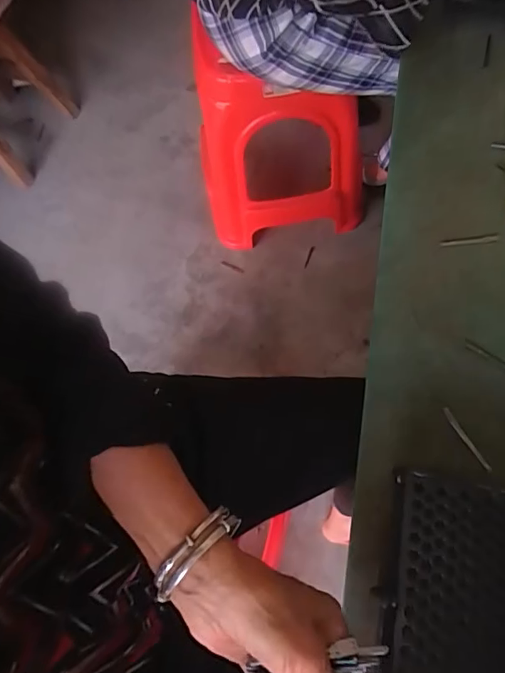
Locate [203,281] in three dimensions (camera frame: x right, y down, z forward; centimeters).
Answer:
(-12.4, -14.6, 121.4)

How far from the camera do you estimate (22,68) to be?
53.09 inches

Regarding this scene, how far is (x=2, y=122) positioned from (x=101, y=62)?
1.308 feet

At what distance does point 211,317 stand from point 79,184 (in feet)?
2.116

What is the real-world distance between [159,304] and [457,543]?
99.0 centimetres

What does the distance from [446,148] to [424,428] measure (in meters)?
0.356

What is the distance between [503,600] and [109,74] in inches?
72.12

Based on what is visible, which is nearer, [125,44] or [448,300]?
[448,300]

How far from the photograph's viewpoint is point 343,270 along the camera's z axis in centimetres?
115.1

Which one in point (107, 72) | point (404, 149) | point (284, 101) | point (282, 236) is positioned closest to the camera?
point (404, 149)

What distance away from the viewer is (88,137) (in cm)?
148.8

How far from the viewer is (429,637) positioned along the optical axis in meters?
0.320

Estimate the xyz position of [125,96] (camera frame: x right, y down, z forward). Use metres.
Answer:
(-0.403, -0.774, 1.488)

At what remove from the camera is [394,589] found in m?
0.338

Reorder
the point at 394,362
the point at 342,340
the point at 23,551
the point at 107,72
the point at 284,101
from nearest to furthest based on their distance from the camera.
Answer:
the point at 23,551, the point at 394,362, the point at 284,101, the point at 342,340, the point at 107,72

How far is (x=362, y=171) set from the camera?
120.2cm

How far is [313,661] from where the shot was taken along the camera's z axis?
27.5 centimetres

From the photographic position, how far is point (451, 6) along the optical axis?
1.889 ft

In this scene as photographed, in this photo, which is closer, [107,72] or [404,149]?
[404,149]

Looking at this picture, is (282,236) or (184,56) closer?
(282,236)

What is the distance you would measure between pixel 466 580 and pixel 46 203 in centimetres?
143.3

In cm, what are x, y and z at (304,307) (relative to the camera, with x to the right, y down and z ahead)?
(13.3, -7.5, 114.7)

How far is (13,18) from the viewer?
5.129ft
